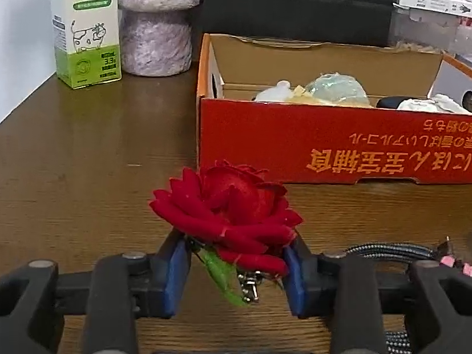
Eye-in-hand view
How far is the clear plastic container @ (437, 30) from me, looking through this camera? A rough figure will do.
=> ~557mm
